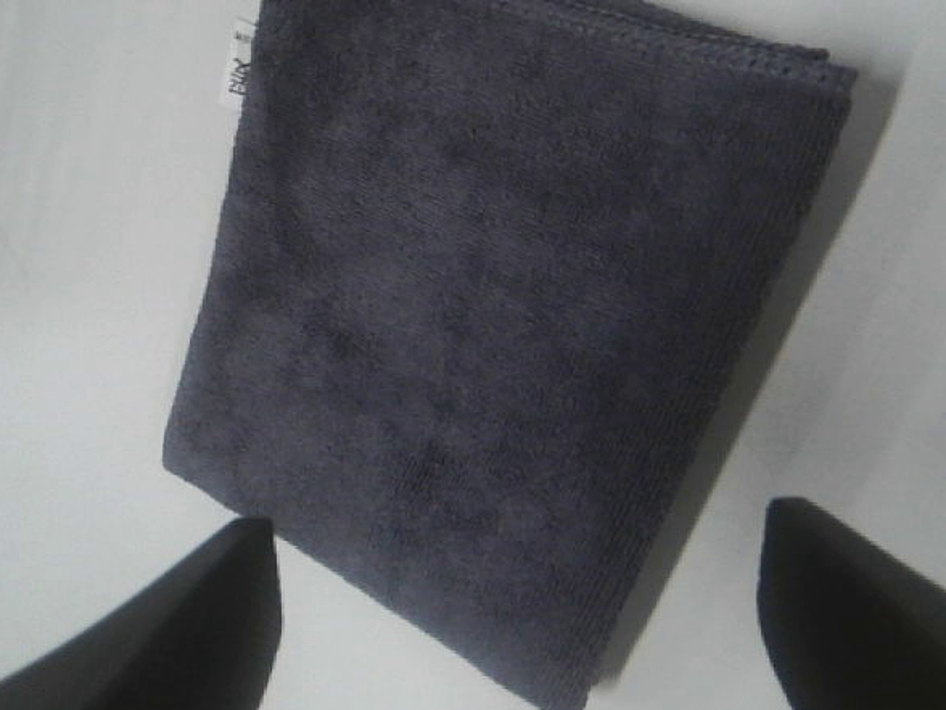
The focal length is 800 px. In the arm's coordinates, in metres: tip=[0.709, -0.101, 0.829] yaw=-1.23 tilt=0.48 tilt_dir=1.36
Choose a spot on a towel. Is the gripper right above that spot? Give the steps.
Towel: pixel (494, 338)
Going straight down, the gripper lands at: (618, 468)
Gap right in the image ≈ -0.032 m
Gap up in the image ≈ 0.027 m
Image right, in the arm's axes = (cos(yaw), sin(yaw)) = (cos(-1.23), sin(-1.23)) = (0.334, -0.942)
Image up, in the arm's axes = (-sin(yaw), cos(yaw)) = (0.942, 0.334)
Move = gap right × image right + gap up × image up = -0.032 × (0.334, -0.942) + 0.027 × (0.942, 0.334) = (0.015, 0.039) m
Target = tip + move = (0.709, -0.101) + (0.015, 0.039) = (0.724, -0.062) m
Length of the move = √(0.015² + 0.039²) = 0.042 m
Lined up (within 0.02 m)? 0.042 ≥ 0.02, so no
